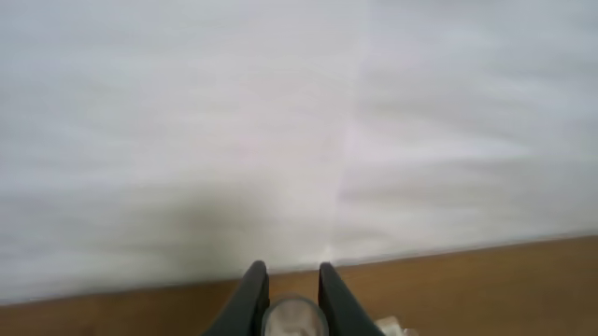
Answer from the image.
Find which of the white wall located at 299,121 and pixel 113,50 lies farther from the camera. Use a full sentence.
Between the white wall located at 299,121 and pixel 113,50, the one lying at greater depth is the white wall located at 299,121.
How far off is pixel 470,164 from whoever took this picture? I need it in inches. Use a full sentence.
Measured from the camera, pixel 470,164 is 17 inches away.
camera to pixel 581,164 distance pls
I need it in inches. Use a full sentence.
Pixel 581,164 appears at a camera distance of 18 inches.
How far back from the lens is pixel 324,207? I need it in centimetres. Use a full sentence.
Seen from the camera, pixel 324,207 lies at a depth of 45 centimetres.
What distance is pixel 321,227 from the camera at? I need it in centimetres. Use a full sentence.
Seen from the camera, pixel 321,227 lies at a depth of 47 centimetres.
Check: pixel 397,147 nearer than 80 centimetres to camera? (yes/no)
Yes
